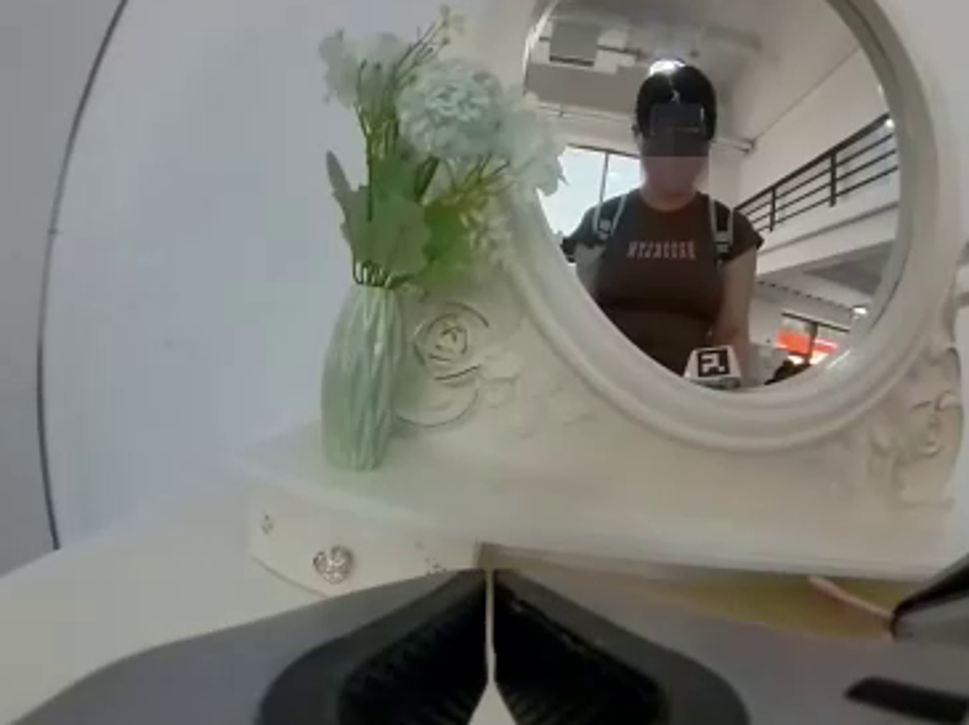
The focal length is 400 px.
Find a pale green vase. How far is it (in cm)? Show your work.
Pixel: (367, 341)
Endpoints: (325, 372), (393, 383)
Size in the image = sqrt((393 - 325)^2 + (383 - 372)^2) = 69 px
Real size: about 4.5 cm
Distance = focal length * real size / size in the image = 400 * 4.5 / 69 = 26.1 cm
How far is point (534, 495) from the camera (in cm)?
28.5
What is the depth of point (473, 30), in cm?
31.4
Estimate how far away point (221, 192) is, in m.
0.406
